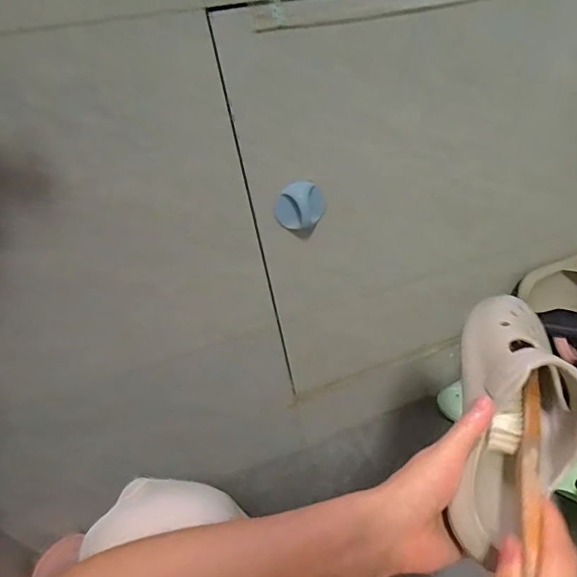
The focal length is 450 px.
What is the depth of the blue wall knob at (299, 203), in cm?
52.6
